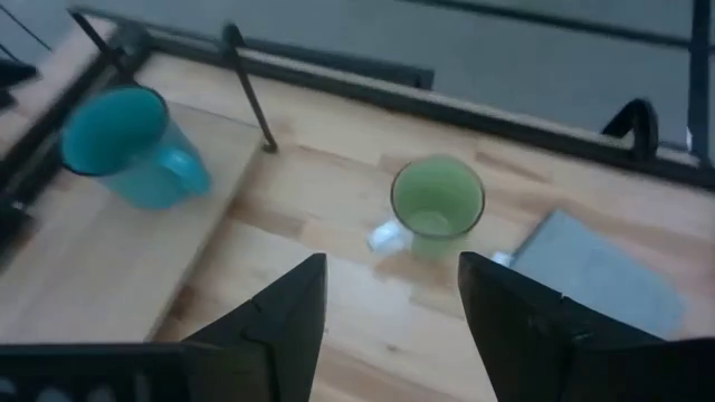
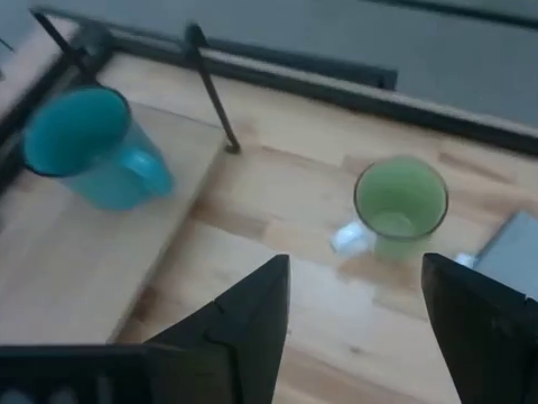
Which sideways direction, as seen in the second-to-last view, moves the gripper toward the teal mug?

left

